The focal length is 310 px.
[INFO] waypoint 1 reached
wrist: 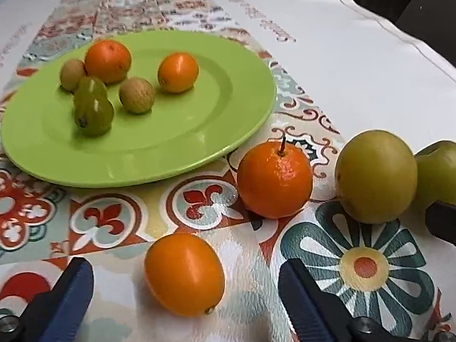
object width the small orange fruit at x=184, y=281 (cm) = 3.1
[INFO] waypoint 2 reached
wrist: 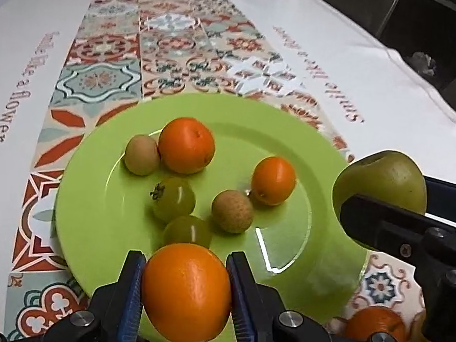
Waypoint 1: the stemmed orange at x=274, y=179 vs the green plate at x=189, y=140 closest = stemmed orange
